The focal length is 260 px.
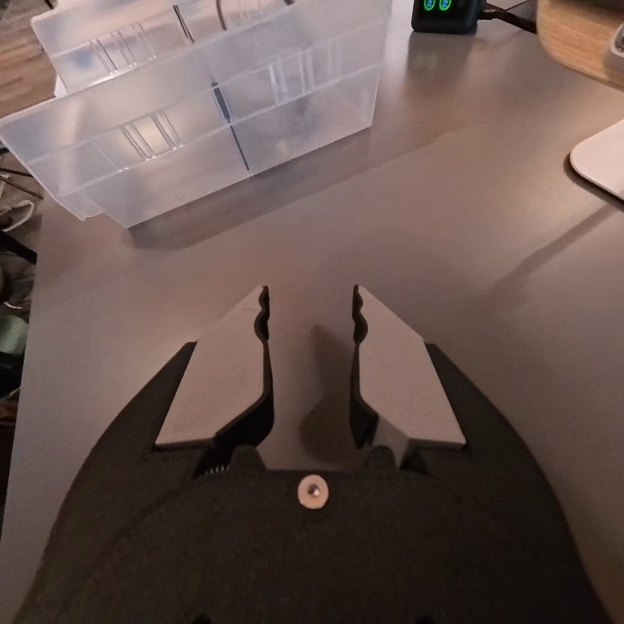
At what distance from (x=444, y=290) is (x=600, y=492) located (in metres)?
0.121

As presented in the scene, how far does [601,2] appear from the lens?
0.131m

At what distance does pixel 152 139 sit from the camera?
19.8cm

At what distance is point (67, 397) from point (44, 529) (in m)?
0.076

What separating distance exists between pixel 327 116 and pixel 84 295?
0.268 meters

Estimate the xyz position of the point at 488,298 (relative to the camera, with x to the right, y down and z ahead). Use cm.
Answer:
(11.5, -0.9, 17.0)

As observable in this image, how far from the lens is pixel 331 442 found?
14.7 cm

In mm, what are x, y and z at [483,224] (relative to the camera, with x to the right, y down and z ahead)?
(127, -65, 195)

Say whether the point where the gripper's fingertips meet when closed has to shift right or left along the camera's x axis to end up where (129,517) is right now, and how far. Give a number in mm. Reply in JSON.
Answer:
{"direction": "left", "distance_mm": 34}

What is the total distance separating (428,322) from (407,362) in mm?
95

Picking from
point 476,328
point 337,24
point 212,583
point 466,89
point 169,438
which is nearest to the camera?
point 212,583

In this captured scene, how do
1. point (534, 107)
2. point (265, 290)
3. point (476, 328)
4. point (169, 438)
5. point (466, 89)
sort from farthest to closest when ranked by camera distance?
point (466, 89)
point (534, 107)
point (476, 328)
point (265, 290)
point (169, 438)

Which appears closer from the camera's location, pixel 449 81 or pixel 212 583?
pixel 212 583

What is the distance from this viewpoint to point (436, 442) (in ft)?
0.205

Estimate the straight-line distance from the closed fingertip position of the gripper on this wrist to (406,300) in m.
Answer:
0.070

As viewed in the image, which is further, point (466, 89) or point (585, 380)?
point (466, 89)

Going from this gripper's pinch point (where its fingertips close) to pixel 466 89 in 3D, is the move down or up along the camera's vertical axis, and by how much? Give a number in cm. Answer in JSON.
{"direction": "up", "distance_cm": 21.3}

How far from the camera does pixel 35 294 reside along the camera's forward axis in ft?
0.775

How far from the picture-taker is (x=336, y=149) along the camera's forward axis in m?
0.259

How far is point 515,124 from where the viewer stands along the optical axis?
0.235m

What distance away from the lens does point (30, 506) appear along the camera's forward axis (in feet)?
0.516

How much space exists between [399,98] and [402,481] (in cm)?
35.5

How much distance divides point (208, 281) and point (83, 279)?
123 millimetres

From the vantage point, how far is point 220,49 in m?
0.170

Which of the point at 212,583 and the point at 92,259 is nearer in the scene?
the point at 212,583

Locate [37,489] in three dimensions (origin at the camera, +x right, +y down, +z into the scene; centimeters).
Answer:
(-16.9, 10.9, 16.1)

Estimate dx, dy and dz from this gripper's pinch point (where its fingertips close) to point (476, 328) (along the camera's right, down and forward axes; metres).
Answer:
(0.103, 0.025, 0.010)
